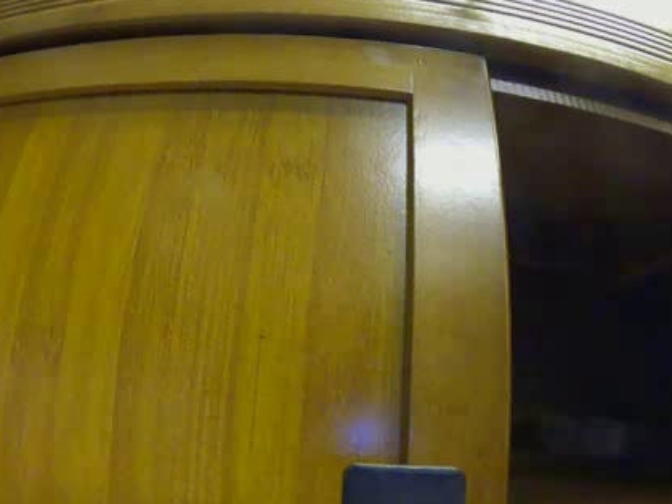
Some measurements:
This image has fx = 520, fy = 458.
How far away from the viewer does the surface at (421, 217) sit (cm)? Close to 16.6 cm.
How far away from the viewer does the surface at (289, 138) sit (cm)? Close to 17.6 cm.
How far away from the viewer does the surface at (360, 10) sit (cm)? Close to 20.0 cm.
How far away from the viewer does the surface at (133, 129) sit (cm)? Close to 17.4 cm.
